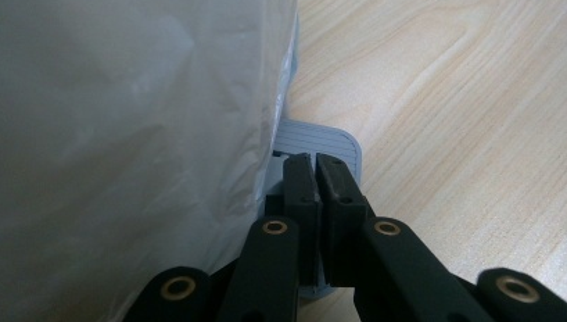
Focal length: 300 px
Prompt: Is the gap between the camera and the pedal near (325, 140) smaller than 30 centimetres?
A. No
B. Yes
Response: B

